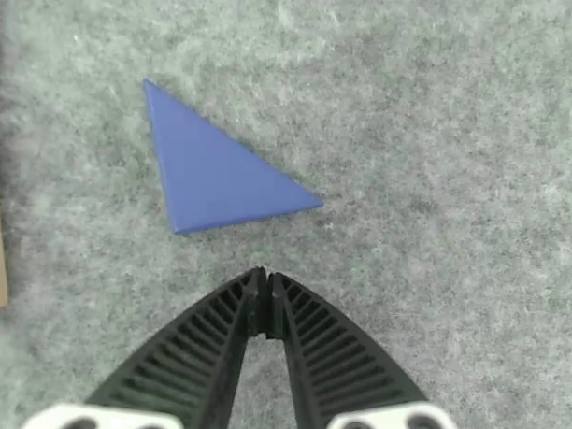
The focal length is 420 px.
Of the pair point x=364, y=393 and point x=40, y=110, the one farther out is point x=40, y=110.
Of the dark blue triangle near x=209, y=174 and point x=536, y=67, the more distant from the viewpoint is point x=536, y=67.
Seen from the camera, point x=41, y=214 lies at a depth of 128 mm.
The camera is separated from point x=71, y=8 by 134 mm.
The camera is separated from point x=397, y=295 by 146 mm.
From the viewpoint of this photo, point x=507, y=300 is 152 mm away.
